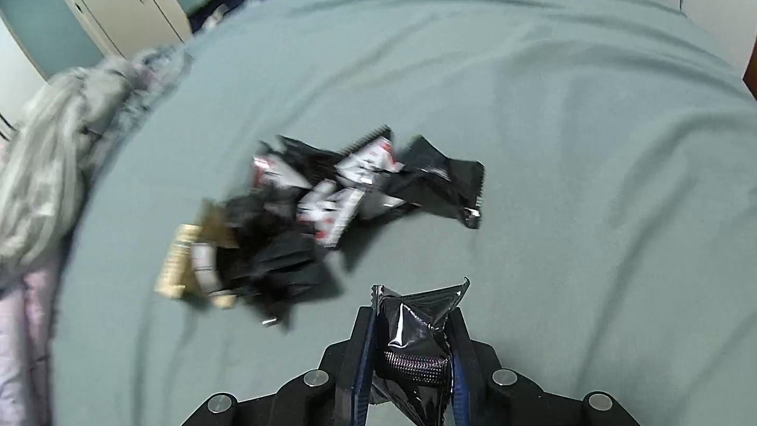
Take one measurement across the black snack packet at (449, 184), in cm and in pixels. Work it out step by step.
True span ≈ 5.7 cm
Endpoints: (403, 165), (481, 198)
Span in the image = √((481 - 403)² + (198 - 165)²) = 85 px
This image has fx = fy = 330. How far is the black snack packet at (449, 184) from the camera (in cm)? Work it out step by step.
Depth = focal length · true span / span in the image = 330 · 5.7 / 85 = 22.1 cm
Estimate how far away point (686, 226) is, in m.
0.177
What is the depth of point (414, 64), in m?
0.311
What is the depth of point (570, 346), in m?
0.168
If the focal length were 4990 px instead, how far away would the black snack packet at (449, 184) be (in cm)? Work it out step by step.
Depth = focal length · true span / span in the image = 4990 · 5.7 / 85 = 334.6 cm
